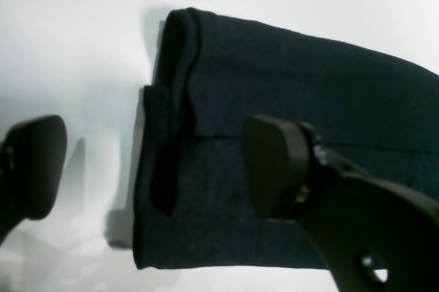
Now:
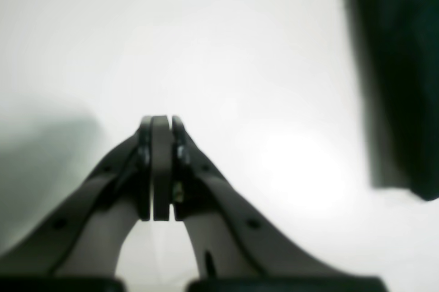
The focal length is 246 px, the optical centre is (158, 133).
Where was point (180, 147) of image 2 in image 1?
on the gripper
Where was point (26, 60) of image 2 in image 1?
[27, 89]
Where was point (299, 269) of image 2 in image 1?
on the gripper
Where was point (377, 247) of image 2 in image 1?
out of view
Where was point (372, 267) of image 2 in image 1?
out of view
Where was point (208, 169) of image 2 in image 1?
on the gripper
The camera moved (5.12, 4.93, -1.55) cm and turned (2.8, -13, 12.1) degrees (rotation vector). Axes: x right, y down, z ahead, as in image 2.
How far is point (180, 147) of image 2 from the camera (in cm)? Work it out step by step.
Same point in image 1: it moves with the camera, so can't triangulate
Depth ~ 9.2 cm
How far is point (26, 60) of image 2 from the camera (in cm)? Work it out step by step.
Same point in image 1: (27, 89)
Lens distortion: small
Without the rotation = (27, 89) rotated by (-2.8, 13, -12.1) degrees = (88, 125)
Parallax in y = 125 - 60 = 65 px
Pixels from centre = 125 - 133 = -8 px
Depth = (focal length * move down - pixels from centre * move ahead) / parallax = (246 * 4.93 - (-8) * (-1.55)) / 65 = (1212.78 - 12.4) / 65 = 1200.38 / 65 = 18.5 cm
